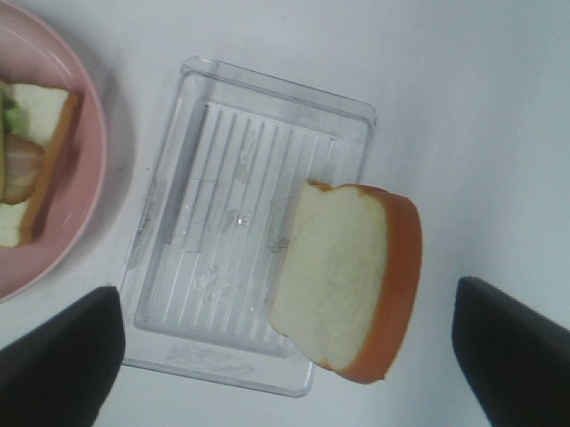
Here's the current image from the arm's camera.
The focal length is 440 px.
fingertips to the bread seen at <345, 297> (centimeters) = 11.7
